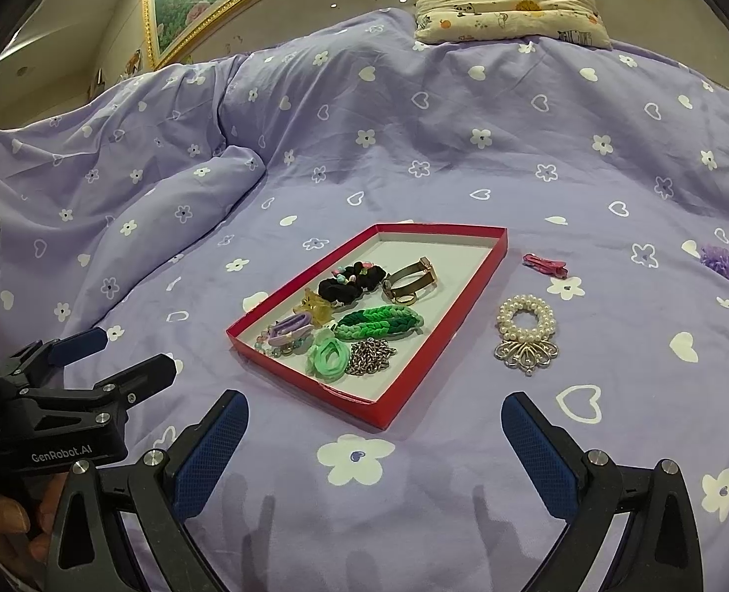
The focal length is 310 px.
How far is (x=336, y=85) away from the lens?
1.857 ft

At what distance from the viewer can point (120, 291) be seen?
0.487 metres

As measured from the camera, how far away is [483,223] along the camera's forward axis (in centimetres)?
40.7

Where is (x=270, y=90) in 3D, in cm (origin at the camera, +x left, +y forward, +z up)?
(25.1, 64.7, 54.5)

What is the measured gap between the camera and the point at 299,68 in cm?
58.7

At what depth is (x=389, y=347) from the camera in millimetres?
256

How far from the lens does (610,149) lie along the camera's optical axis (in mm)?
371

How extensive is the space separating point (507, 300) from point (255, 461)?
0.244m

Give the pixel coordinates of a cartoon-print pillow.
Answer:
(507, 7)

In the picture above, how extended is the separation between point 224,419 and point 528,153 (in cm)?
59.9

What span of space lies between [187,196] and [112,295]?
293 mm

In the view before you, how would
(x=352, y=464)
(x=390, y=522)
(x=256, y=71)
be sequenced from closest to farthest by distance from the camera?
(x=390, y=522) < (x=352, y=464) < (x=256, y=71)

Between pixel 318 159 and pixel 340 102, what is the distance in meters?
0.145

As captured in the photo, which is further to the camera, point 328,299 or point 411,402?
point 328,299

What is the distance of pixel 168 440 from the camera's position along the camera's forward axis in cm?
17.5

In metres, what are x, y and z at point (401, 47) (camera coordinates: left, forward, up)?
(-0.074, 0.489, 0.536)

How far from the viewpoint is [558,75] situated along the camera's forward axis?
386 millimetres

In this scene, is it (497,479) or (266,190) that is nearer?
(497,479)
